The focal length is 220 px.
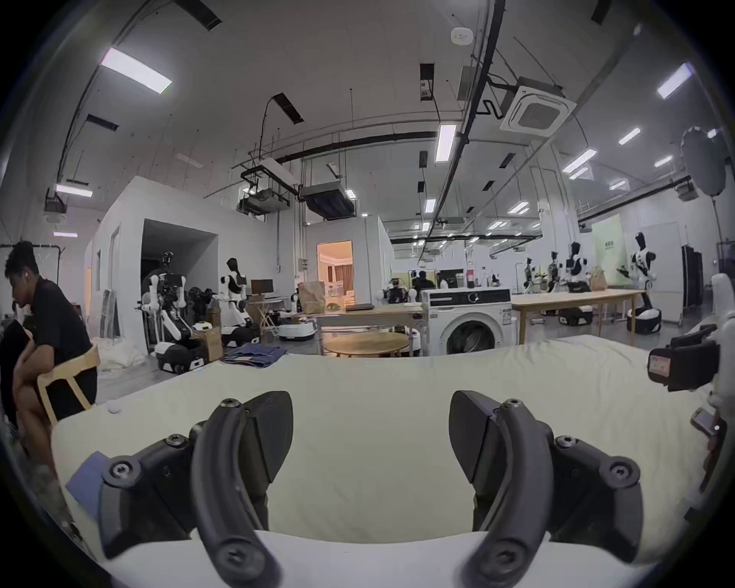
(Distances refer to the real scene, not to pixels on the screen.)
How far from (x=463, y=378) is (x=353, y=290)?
592.3 cm

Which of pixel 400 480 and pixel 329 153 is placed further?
pixel 329 153

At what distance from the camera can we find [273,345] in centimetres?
344.6

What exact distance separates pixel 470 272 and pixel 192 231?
5142 mm

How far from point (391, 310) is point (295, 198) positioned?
18.250ft

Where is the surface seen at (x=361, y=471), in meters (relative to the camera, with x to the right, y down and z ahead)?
(-0.012, 0.306, 0.297)

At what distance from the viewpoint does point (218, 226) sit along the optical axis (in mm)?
4170

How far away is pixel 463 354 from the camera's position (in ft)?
3.000

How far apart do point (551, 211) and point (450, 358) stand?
687.4 cm

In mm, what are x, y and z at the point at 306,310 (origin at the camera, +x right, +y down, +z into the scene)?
(-453, 115, 1565)

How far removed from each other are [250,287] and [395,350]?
4.707 meters

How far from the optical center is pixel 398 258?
329.42 inches

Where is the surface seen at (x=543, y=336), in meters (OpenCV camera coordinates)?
(2.873, 0.684, 2.791)

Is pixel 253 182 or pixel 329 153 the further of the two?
pixel 329 153

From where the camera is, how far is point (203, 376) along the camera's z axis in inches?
25.75

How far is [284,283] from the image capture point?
6065 mm

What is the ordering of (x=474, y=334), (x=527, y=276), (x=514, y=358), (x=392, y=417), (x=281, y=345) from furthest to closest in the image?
(x=527, y=276), (x=281, y=345), (x=474, y=334), (x=514, y=358), (x=392, y=417)

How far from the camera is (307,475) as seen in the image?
28.1cm

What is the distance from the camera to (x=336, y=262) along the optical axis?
706.8 cm

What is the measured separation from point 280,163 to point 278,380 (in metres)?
4.652

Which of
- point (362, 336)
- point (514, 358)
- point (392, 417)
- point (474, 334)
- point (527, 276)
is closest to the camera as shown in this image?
point (392, 417)

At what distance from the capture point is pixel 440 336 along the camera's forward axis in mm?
1356

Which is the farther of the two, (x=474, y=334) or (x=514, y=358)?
(x=474, y=334)
